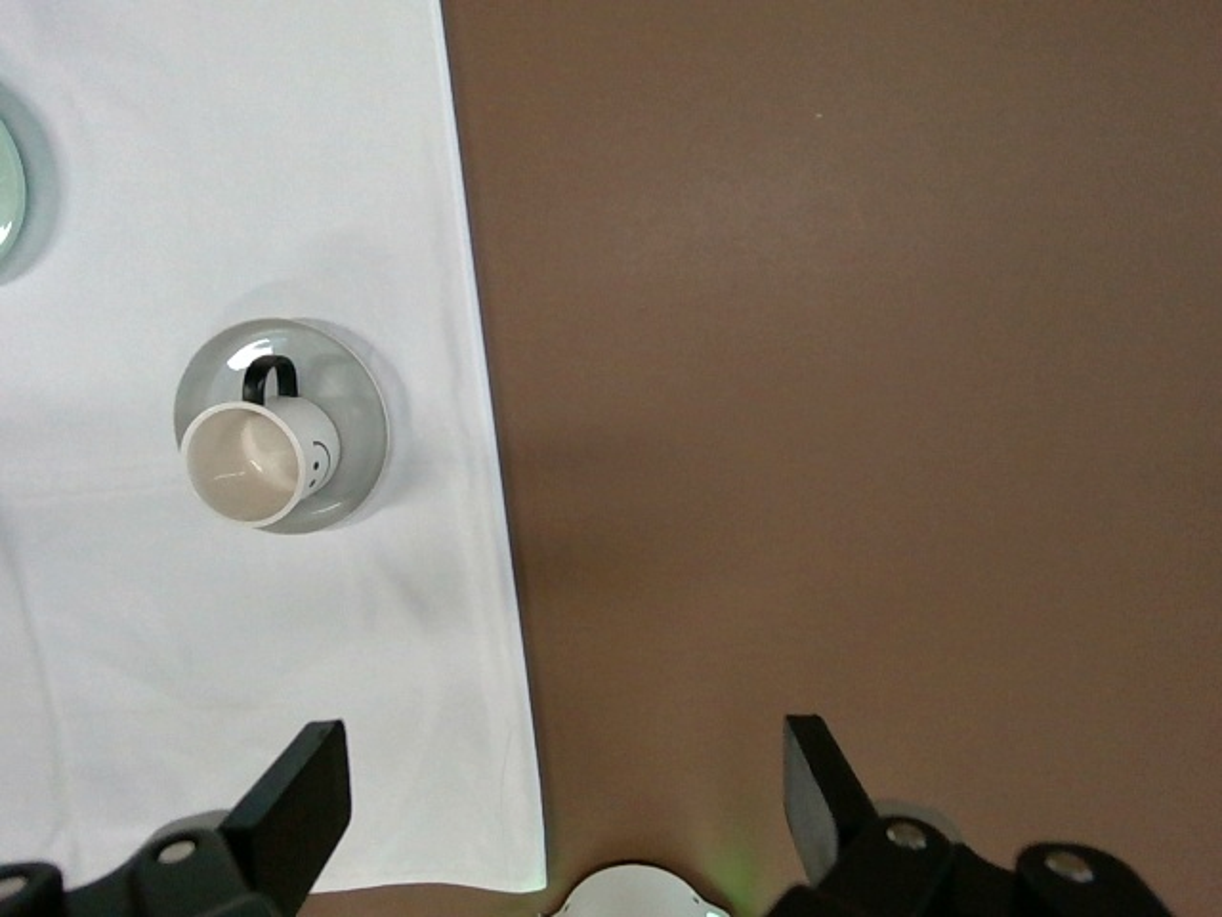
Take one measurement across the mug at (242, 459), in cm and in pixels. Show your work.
Actual size ≈ 10.9 cm
Edge pixels: (198, 494), (314, 404)
Size in pixels = sqrt((314 - 198)^2 + (494 - 404)^2) = 147 px
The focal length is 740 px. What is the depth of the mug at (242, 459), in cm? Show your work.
Distance from the camera = focal length * actual size / size in pixels = 740 * 10.9 / 147 = 54.9 cm
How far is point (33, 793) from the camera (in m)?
0.708
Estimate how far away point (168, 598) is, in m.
0.666
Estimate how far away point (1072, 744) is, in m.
0.653
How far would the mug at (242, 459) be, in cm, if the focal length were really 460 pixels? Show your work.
Distance from the camera = focal length * actual size / size in pixels = 460 * 10.9 / 147 = 34.1 cm
